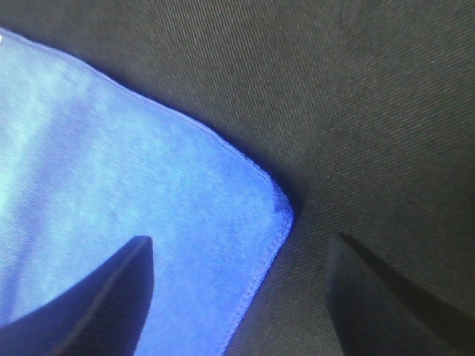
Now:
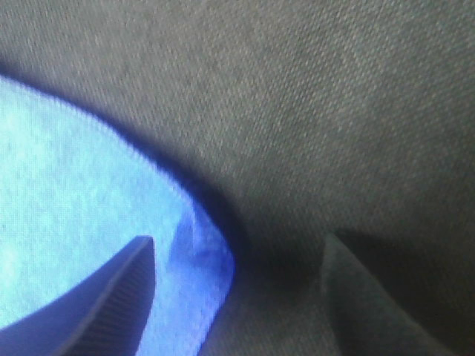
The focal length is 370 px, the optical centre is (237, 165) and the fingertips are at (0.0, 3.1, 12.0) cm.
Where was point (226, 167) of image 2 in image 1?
[288, 158]
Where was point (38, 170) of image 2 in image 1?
[157, 156]
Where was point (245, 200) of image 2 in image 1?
[300, 179]
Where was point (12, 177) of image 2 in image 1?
[137, 160]
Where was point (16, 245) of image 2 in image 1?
[137, 205]
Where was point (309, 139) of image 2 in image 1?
[344, 142]
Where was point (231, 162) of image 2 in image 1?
[291, 155]
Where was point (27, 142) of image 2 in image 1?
[150, 137]
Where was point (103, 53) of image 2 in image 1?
[206, 81]
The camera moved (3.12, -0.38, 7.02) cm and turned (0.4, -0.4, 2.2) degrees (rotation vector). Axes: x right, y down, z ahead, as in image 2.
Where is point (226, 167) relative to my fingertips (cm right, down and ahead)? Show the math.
In image 1: (288, 158)
Lens distortion: small
Without the rotation = (288, 158) rotated by (-0.4, 0.4, -2.2) degrees = (290, 159)
Parallax in x = 290 - 226 = 64 px
Pixels from centre = 290 - 237 = 53 px
Depth = (focal length * move right - pixels from centre * move ahead) / parallax = (370 * 3.12 - 53 * 7.02) / 64 = (1154.4 - 372.06) / 64 = 782.34 / 64 = 12.2 cm
Right of the camera = (x - centre x) * depth / focal length = (226 - 237) * 12.2 / 370 = -0.4 cm
Down from the camera = (y - centre y) * depth / focal length = (167 - 165) * 12.2 / 370 = 0.1 cm
Offset = (right, down, depth) - fingertips = (-0.4, 0.1, 12.2) - (0.0, 3.1, 12.0) = (-0.4, -3.0, 0.2) cm
Would the fingertips close on that exact spot? no
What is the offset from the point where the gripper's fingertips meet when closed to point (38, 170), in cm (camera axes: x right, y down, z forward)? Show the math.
In image 1: (157, 156)
Lens distortion: small
Without the rotation = (157, 156) rotated by (-0.4, 0.4, -2.2) degrees = (159, 162)
Parallax in x = 159 - 38 = 121 px
Pixels from centre = 159 - 237 = -78 px
Depth = (focal length * move right - pixels from centre * move ahead) / parallax = (370 * 3.12 - (-78) * 7.02) / 121 = (1154.4 - (-547.56)) / 121 = 1701.96 / 121 = 14.1 cm
Right of the camera = (x - centre x) * depth / focal length = (38 - 237) * 14.1 / 370 = -7.6 cm
Down from the camera = (y - centre y) * depth / focal length = (170 - 165) * 14.1 / 370 = 0.2 cm
Offset = (right, down, depth) - fingertips = (-7.6, 0.2, 14.1) - (0.0, 3.1, 12.0) = (-7.6, -2.9, 2.1) cm
Would the fingertips close on that exact spot? no
